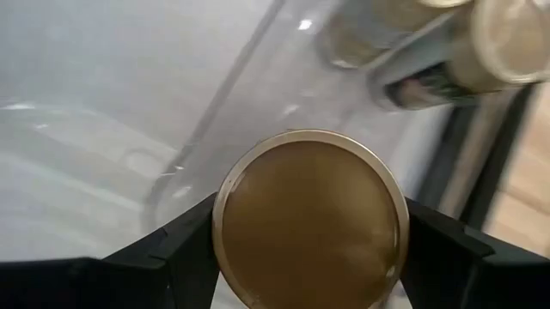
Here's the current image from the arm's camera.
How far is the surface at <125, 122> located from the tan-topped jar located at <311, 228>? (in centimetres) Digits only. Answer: 20.0
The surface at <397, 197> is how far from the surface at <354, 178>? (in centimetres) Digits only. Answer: 1.3
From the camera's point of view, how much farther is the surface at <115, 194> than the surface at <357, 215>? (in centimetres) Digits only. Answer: 13.9
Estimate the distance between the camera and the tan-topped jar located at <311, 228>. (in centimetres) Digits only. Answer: 8.1
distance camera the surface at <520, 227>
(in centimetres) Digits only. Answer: 28.4
